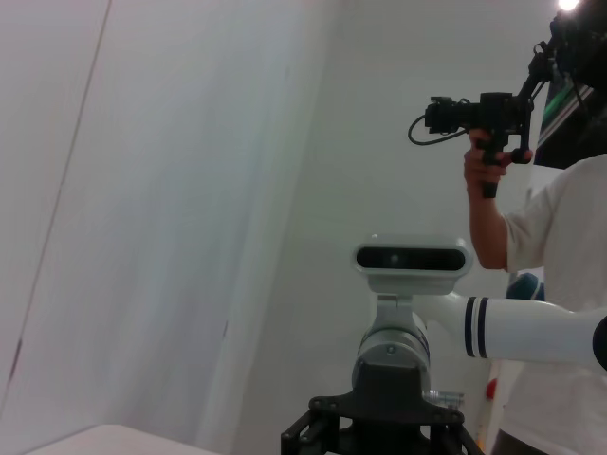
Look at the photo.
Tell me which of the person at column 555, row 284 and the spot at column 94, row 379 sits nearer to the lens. the spot at column 94, row 379
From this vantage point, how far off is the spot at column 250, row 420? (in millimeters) approximately 1582 millimeters
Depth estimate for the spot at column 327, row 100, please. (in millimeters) approximately 1596 millimeters
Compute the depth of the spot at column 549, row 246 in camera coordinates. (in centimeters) approximately 102.0 centimeters
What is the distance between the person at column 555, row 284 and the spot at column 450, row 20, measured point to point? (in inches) approximately 34.7 inches
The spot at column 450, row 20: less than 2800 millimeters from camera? yes
